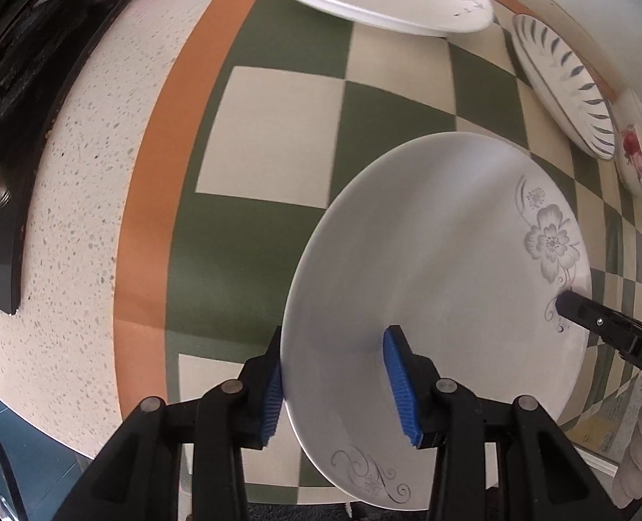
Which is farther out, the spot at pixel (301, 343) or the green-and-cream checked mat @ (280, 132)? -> The green-and-cream checked mat @ (280, 132) sits farther back.
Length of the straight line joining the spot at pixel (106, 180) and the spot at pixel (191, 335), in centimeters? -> The distance is about 11.2 centimeters.
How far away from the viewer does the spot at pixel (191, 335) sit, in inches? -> 5.4 inches.
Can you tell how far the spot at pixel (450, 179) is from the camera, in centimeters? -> It's about 12.3 centimeters away.
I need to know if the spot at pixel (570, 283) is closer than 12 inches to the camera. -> yes
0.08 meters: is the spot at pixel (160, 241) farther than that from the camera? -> yes
